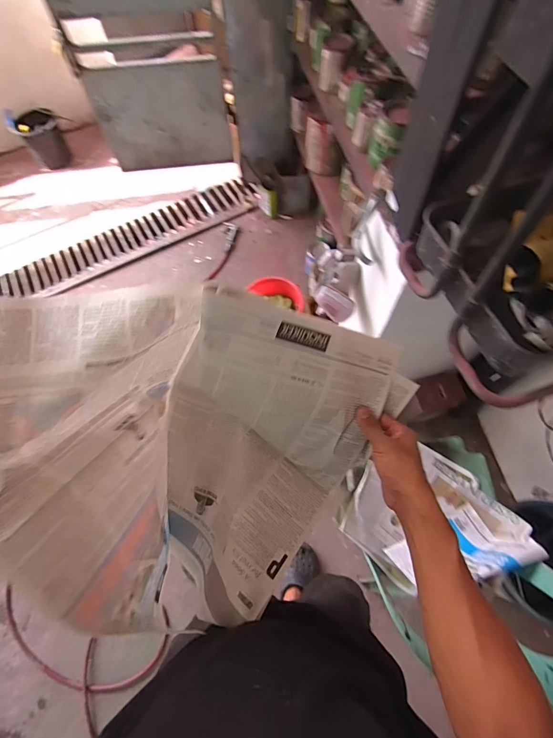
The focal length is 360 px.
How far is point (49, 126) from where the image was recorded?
7.111 feet

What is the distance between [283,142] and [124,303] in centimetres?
181.1

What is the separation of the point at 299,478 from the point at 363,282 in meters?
0.582

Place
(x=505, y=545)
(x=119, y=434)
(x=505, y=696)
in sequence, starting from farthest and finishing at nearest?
(x=505, y=545), (x=119, y=434), (x=505, y=696)

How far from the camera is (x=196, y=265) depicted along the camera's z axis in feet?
6.030

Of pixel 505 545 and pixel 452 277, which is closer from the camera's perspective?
pixel 452 277

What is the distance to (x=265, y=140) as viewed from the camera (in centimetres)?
178.5

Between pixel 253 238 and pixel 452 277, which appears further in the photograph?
pixel 253 238

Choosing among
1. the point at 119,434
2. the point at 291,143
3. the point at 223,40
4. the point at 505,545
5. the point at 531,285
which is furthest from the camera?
the point at 291,143

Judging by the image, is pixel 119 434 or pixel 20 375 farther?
pixel 119 434

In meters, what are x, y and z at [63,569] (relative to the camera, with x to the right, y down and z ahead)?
(-0.215, 0.202, 0.359)

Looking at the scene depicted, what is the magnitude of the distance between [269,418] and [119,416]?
0.205 metres

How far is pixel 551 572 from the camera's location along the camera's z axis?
77.3 centimetres

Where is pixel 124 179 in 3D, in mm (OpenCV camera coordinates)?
(-913, -1136, 2143)

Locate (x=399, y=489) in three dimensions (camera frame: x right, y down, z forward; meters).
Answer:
(0.151, 0.147, 0.437)

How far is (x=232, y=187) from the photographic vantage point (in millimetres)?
2093

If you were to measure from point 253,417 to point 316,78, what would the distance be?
135.1 cm

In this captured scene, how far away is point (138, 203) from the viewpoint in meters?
2.105

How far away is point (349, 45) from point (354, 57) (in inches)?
1.47

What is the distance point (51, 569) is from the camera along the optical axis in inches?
13.85

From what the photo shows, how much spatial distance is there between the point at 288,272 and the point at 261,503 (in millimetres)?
1467

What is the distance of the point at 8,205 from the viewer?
7.096ft

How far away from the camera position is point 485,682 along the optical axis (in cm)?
32.7
